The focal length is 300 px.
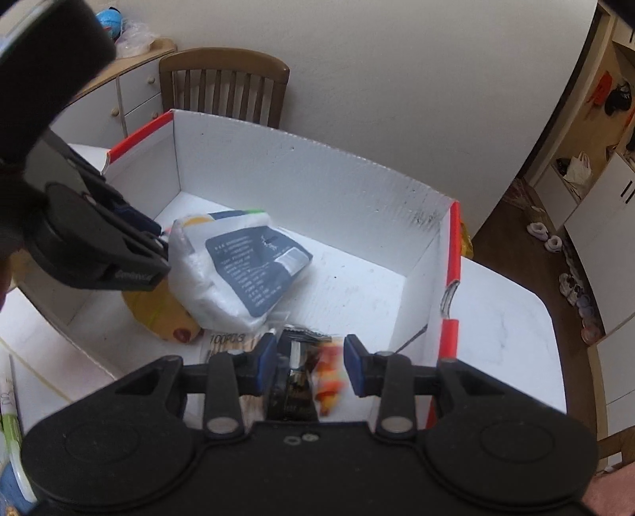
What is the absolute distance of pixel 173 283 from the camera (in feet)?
0.594

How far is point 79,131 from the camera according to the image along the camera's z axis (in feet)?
1.688

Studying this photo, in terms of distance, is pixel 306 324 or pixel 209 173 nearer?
pixel 306 324

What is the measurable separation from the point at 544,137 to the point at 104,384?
3198 millimetres

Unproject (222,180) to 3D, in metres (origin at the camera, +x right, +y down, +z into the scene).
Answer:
(-0.093, -0.095, 0.287)

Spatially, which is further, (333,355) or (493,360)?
(493,360)

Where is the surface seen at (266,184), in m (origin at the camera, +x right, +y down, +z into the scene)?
(-0.044, -0.084, 0.275)

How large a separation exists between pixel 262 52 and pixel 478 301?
0.933 metres

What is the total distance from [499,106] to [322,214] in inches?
34.44

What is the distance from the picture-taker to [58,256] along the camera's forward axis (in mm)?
80

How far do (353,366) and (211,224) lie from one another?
0.135 metres

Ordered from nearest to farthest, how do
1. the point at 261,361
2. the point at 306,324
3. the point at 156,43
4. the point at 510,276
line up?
1. the point at 261,361
2. the point at 306,324
3. the point at 156,43
4. the point at 510,276

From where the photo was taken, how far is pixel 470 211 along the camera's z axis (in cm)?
106.4

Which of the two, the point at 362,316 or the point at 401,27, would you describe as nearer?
the point at 362,316

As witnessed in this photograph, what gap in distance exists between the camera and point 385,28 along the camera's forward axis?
0.620 m

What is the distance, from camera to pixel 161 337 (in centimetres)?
20.1

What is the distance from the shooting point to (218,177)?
11.33 inches

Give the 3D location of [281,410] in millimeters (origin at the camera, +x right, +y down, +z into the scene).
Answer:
(-20, 93, 181)

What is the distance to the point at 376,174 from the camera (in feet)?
0.752

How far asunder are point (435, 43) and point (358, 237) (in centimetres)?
78.2

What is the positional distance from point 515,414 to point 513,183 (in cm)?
296.1

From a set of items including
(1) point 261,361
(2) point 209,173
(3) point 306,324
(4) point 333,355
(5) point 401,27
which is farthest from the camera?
(5) point 401,27

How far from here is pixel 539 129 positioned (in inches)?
27.59
